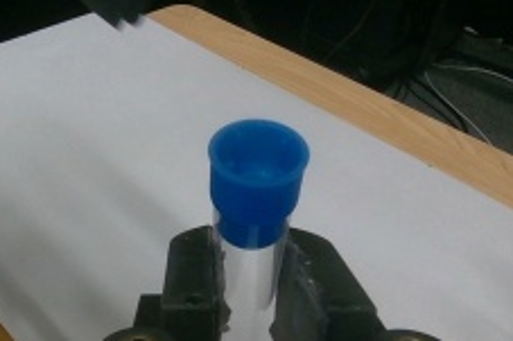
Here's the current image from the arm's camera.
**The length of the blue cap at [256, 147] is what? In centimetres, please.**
2.0 cm

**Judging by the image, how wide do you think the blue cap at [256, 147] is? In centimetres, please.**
1.2 cm

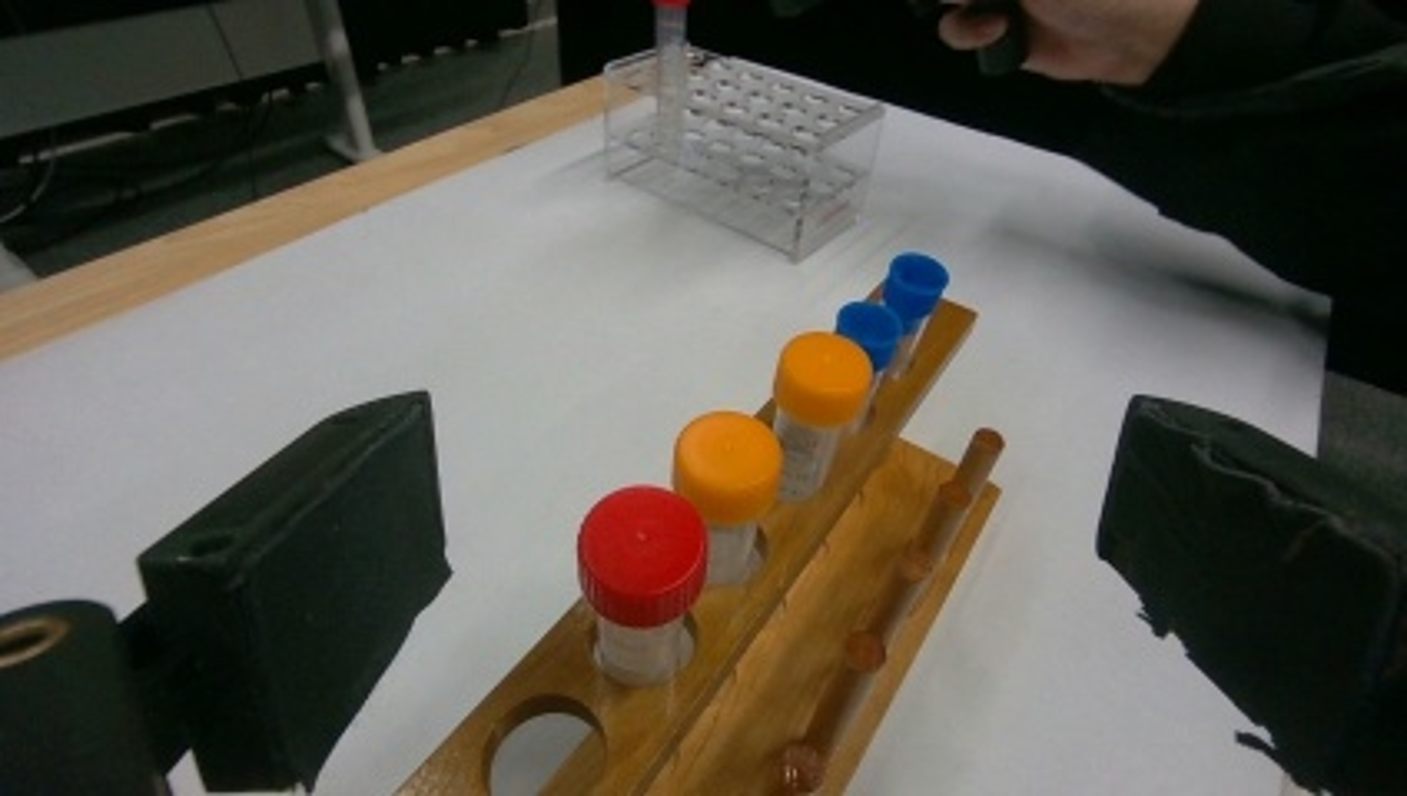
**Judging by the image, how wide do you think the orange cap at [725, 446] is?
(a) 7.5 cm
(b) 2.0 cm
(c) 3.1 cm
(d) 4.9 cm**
(b) 2.0 cm

